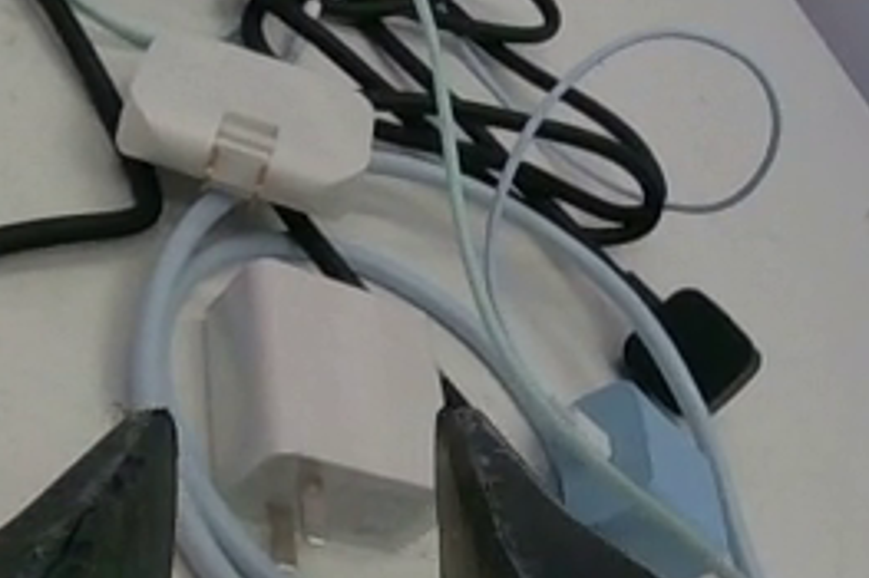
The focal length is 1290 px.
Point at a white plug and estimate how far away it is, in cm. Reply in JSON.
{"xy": [318, 364], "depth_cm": 30.0}
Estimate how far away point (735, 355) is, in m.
0.411
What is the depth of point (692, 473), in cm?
36.0
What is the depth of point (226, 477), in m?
0.289
